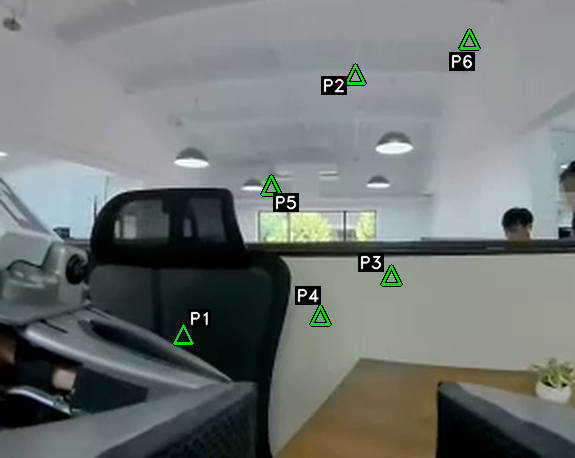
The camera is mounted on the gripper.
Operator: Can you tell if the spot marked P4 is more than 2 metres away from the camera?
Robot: no
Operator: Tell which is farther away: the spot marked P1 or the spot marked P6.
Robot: spot marked P6
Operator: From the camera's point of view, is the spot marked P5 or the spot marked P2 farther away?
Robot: spot marked P5
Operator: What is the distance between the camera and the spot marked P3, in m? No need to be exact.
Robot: 0.7
